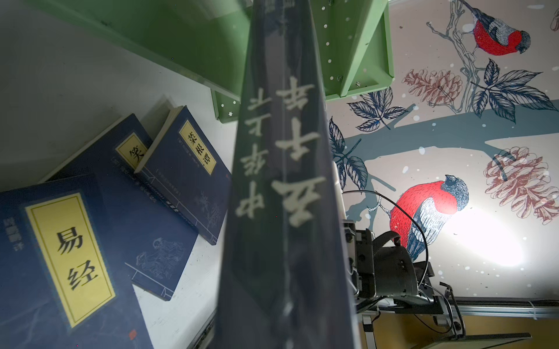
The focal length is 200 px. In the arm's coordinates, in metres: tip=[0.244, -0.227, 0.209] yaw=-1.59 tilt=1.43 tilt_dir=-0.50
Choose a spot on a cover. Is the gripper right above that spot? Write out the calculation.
Cover: at (68, 302)
Going straight down, the gripper lands at: (36, 295)
Error right in the image ≈ 0.021 m
Error up in the image ≈ -0.003 m
Image right, in the arm's axes = (cos(yaw), sin(yaw)) = (cos(-1.59), sin(-1.59)) = (-0.019, -1.000)
Image up, in the arm's axes = (-sin(yaw), cos(yaw)) = (1.000, -0.019)
Move = error right × image right + error up × image up = 0.021 × (-0.019, -1.000) + (-0.003) × (1.000, -0.019) = (-0.003, -0.021) m
New position = tip + move = (0.244, -0.227) + (-0.003, -0.021) = (0.241, -0.248) m
Distance to move = √((-0.003)² + (-0.021)²) = 0.021 m
Lined up (within 0.02 m)? 0.021 ≥ 0.02, so no
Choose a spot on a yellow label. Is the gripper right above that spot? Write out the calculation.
Yellow label: at (59, 220)
Going straight down, the gripper lands at: (36, 295)
Error right in the image ≈ -0.012 m (as if seen from straight overhead; perspective puts the point's pixel right of the landing spot)
Error up in the image ≈ 0.046 m
Image right, in the arm's axes = (cos(yaw), sin(yaw)) = (cos(-1.59), sin(-1.59)) = (-0.019, -1.000)
Image up, in the arm's axes = (-sin(yaw), cos(yaw)) = (1.000, -0.019)
Move = error right × image right + error up × image up = -0.012 × (-0.019, -1.000) + 0.046 × (1.000, -0.019) = (0.046, 0.011) m
New position = tip + move = (0.244, -0.227) + (0.046, 0.011) = (0.290, -0.216) m
Distance to move = √(0.046² + 0.011²) = 0.047 m
Lined up (within 0.02 m)? 0.047 ≥ 0.02, so no
